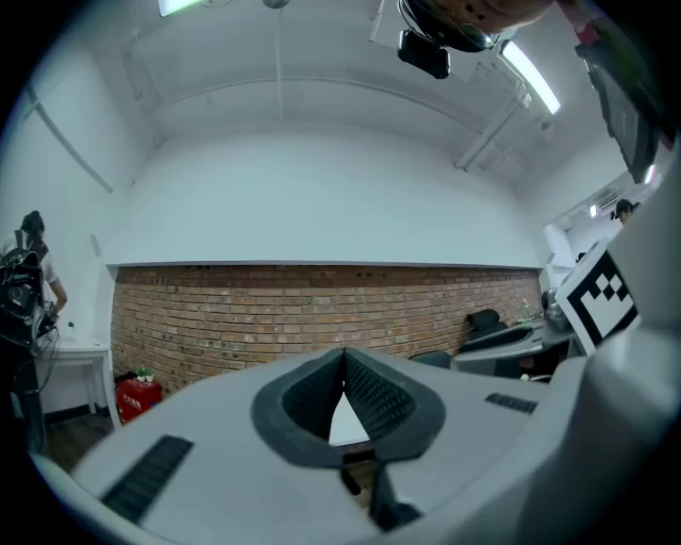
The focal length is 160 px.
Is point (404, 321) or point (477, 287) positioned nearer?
point (404, 321)

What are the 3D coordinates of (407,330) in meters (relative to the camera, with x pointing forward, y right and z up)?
(1.038, 0.451, -0.408)

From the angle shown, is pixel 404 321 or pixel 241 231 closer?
pixel 241 231

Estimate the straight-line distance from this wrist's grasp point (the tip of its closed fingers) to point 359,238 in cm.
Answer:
94.0

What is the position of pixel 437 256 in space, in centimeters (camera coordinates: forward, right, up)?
(108.4, 70.7, 11.9)

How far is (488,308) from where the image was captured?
122.5cm

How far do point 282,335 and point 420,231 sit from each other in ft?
3.92

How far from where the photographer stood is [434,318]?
1097mm

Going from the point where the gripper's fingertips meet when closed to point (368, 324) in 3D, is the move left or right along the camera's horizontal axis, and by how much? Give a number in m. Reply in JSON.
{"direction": "right", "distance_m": 0.165}

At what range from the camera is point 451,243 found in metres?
1.14

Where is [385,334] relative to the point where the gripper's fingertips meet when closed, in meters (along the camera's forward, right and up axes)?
(0.897, 0.281, -0.364)

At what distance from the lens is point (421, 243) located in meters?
1.09

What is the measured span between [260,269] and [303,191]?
619 millimetres

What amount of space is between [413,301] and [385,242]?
1.580 ft

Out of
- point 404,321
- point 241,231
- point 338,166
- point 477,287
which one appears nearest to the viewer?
point 241,231

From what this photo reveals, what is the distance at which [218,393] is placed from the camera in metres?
0.05

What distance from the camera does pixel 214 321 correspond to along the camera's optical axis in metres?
0.85

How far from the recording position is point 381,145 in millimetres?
1335

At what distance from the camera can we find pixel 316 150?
3.852 feet

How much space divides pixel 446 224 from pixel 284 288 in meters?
1.36

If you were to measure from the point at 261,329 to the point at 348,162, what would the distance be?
1.41 meters

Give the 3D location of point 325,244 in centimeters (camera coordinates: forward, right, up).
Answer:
(95.9, -10.3, 16.8)

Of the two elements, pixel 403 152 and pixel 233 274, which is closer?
pixel 233 274

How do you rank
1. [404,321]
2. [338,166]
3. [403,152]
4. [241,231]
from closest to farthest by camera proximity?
1. [241,231]
2. [404,321]
3. [338,166]
4. [403,152]

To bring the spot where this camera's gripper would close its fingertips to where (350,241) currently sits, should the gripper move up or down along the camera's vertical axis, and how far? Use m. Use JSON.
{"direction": "up", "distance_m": 0.247}

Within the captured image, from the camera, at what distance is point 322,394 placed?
8.1 centimetres

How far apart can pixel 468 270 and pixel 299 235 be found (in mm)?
1505
